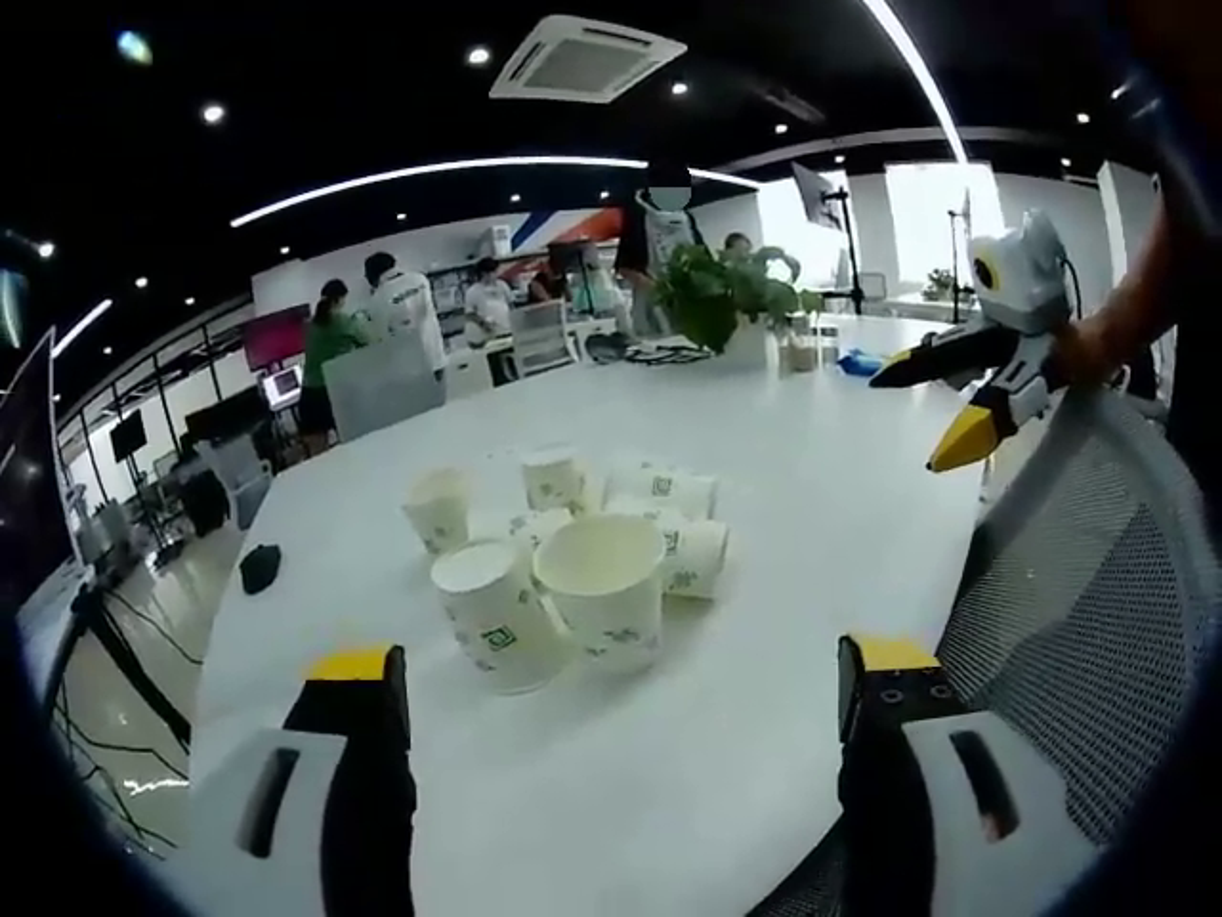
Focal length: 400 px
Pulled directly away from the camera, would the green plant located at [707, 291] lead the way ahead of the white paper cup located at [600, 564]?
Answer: yes
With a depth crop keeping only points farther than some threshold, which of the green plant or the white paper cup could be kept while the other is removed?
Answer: the green plant
